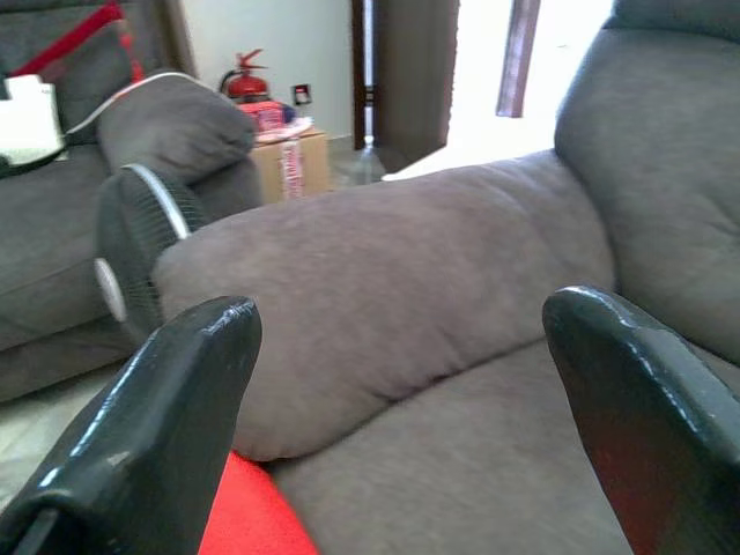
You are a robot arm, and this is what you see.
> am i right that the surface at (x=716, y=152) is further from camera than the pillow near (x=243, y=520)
Yes
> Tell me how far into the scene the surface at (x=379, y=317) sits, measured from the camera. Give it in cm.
46.5 cm
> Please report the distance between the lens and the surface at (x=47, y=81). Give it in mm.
1055 mm
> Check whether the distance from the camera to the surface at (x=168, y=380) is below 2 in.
No
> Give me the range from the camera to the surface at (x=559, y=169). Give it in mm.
682 mm
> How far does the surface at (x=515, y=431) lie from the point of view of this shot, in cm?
43.8 cm
